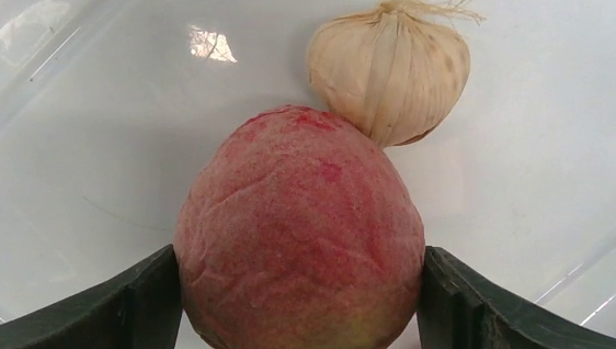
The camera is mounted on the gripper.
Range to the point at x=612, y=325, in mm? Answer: The point at x=612, y=325 sits about 204 mm away.
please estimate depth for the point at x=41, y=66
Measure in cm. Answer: I'd estimate 16.3 cm.
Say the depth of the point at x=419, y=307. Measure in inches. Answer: The depth is 5.4 in.
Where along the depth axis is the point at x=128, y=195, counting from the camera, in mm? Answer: Depth: 176 mm.
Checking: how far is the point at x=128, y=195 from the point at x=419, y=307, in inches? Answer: About 4.3 in.
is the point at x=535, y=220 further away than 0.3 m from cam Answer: No.
